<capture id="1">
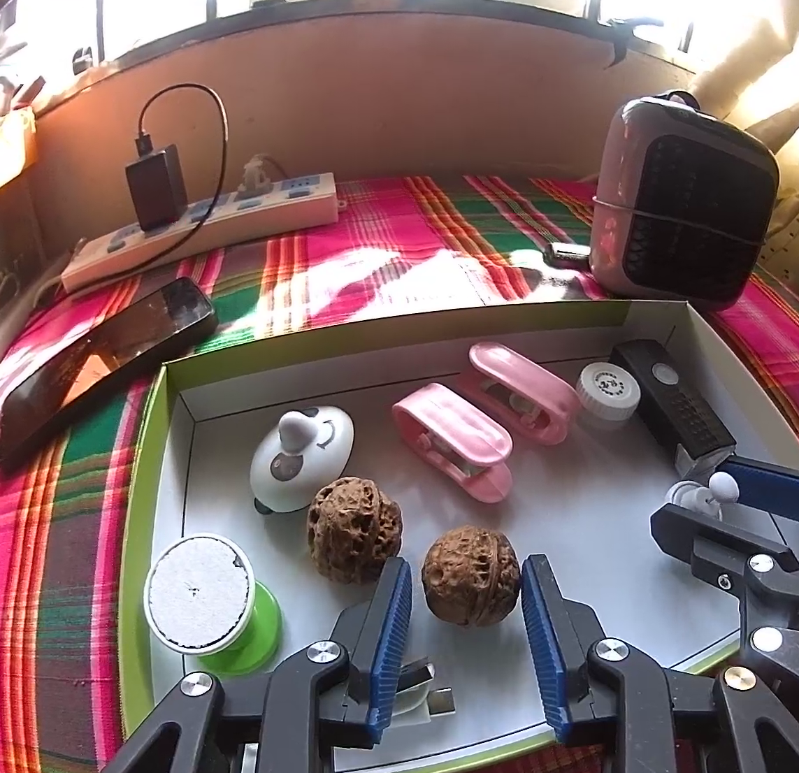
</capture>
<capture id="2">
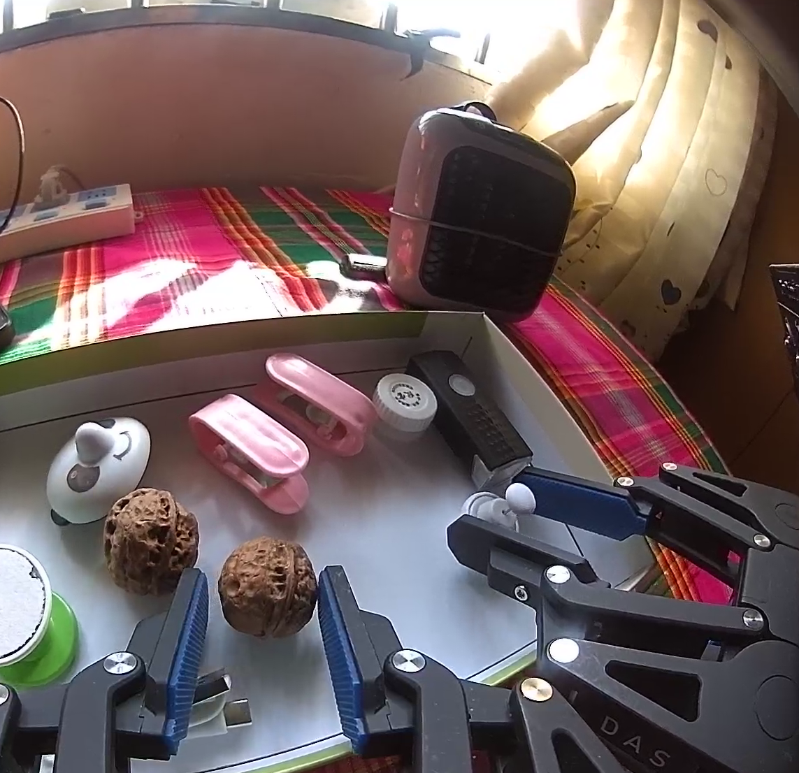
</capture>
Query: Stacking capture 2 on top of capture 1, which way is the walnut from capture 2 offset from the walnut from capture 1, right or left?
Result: left
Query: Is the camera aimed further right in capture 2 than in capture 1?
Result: yes
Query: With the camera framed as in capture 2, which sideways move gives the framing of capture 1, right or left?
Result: left
